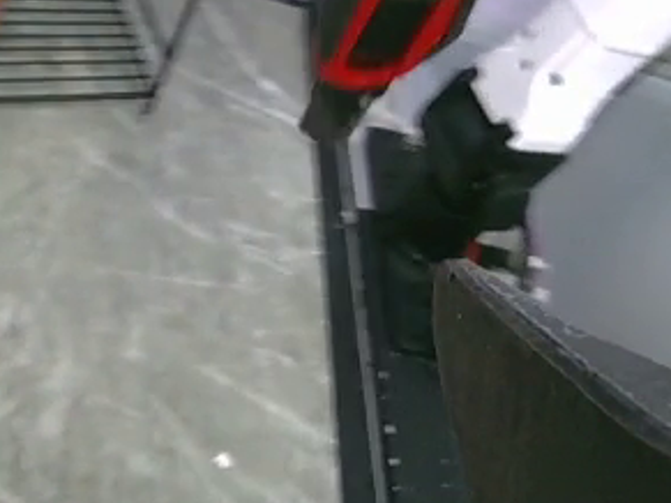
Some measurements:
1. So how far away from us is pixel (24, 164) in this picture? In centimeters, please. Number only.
57.1
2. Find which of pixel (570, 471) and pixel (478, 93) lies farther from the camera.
pixel (478, 93)
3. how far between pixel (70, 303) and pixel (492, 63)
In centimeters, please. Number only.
29.6
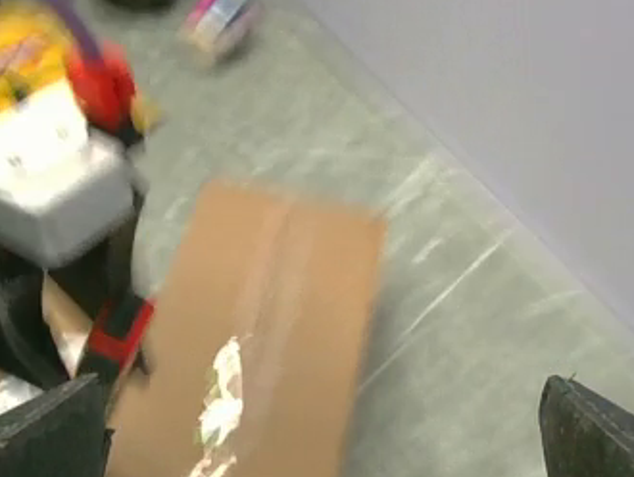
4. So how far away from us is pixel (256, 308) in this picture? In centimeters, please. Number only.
58.3
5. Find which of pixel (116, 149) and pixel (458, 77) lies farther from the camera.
pixel (458, 77)
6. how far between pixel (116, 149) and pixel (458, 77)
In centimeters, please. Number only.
55.2
